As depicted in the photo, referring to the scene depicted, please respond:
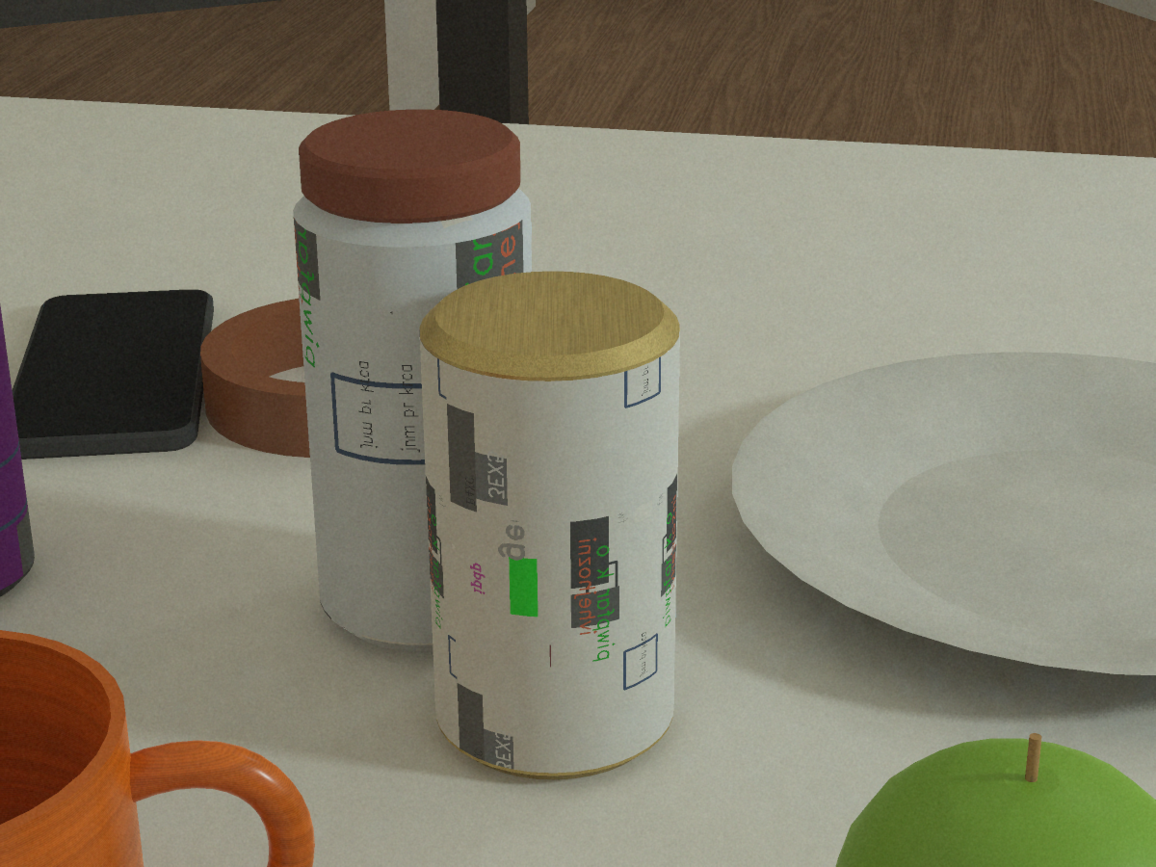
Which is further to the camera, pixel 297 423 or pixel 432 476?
pixel 297 423

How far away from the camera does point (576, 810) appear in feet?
1.718

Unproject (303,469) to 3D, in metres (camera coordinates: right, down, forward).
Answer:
(-0.096, 0.013, 0.708)

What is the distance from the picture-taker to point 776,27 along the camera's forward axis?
12.427 ft

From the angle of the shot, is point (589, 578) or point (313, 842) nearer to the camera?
point (313, 842)

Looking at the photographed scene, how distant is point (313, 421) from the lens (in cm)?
57.8

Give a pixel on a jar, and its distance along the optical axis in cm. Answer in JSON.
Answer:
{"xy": [362, 313], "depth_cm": 54.7}

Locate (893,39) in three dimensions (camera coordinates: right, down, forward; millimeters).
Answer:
(577, -720, 3696)

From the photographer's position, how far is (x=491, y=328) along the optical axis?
1.642ft

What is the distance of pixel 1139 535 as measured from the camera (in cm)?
65.1

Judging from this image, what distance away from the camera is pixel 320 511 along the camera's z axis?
589mm

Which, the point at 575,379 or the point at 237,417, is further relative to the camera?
the point at 237,417

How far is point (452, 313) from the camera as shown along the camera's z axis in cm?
51.0

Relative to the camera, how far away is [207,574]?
63.9cm

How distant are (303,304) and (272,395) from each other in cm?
15.1

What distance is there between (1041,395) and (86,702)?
1.324 ft

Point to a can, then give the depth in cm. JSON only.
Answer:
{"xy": [552, 519], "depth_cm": 49.9}

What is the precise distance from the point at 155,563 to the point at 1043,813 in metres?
0.336

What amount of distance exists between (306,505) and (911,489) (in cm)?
20.4
